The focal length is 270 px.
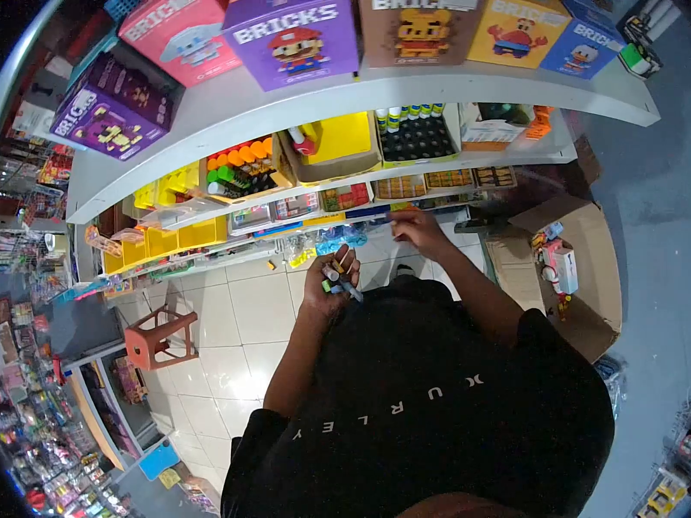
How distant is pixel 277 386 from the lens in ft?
1.411

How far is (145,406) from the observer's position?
1637 mm

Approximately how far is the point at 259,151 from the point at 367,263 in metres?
1.070

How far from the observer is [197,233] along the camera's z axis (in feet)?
2.555

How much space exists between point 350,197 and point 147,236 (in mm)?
715

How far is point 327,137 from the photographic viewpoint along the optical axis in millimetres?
426

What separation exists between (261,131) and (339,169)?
236mm

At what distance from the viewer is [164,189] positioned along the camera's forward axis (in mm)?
373

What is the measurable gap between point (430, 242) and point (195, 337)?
5.681 feet

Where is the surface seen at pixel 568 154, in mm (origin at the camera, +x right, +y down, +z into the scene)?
(457, -222, 373)

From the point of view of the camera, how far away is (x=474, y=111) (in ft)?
0.927

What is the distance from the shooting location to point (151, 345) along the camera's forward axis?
1.532 meters

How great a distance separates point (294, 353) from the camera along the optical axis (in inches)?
18.07

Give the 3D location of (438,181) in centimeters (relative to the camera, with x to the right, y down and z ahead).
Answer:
(25.4, -21.4, 67.7)

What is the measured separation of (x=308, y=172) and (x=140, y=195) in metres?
0.337

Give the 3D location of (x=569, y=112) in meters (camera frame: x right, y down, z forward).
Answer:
(0.487, -0.331, 0.359)

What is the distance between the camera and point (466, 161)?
41.2 centimetres
